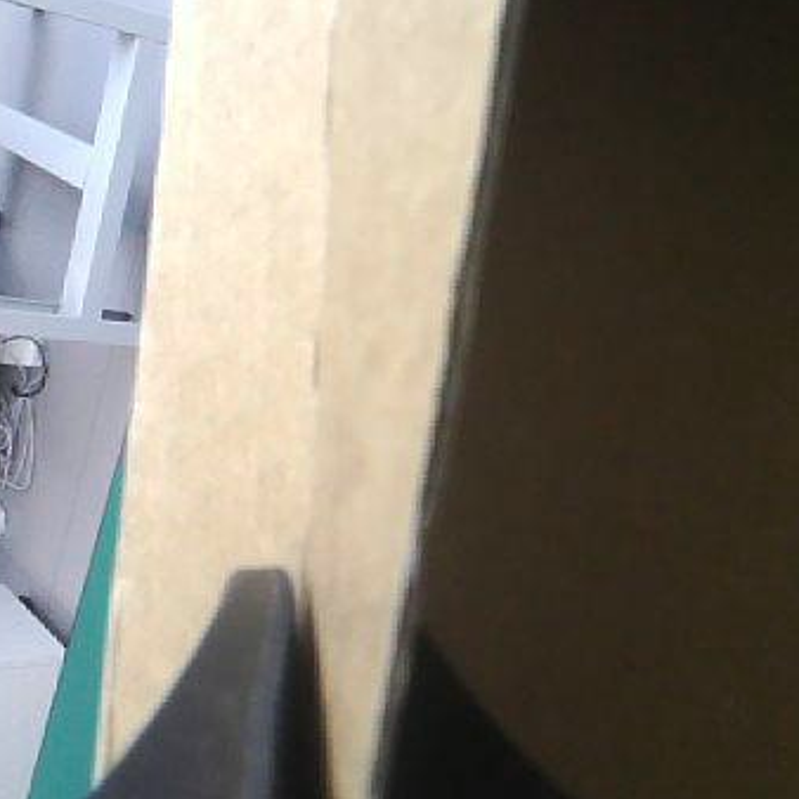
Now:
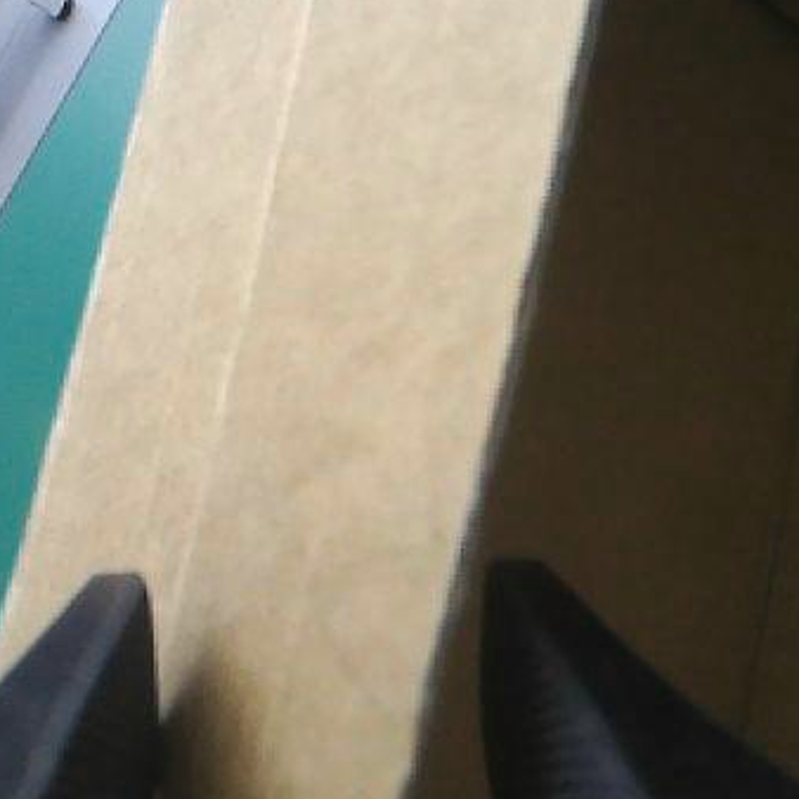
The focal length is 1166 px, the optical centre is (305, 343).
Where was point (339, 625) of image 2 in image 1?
moved
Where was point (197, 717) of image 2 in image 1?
moved
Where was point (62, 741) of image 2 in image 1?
on the gripper
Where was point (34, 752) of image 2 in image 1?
on the gripper
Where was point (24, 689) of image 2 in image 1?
on the gripper
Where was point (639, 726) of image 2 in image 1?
on the gripper
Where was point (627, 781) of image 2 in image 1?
on the gripper
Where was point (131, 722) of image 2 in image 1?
on the gripper
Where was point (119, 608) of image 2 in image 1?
on the gripper
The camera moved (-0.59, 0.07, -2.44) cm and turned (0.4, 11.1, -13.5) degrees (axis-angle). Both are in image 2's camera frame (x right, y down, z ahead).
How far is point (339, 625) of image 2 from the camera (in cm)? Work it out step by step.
Match in image 1: it moved, so can't triangulate
Estimated depth: about 9.9 cm
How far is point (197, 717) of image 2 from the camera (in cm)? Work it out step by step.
Match in image 1: it moved, so can't triangulate
Estimated depth: about 11.3 cm
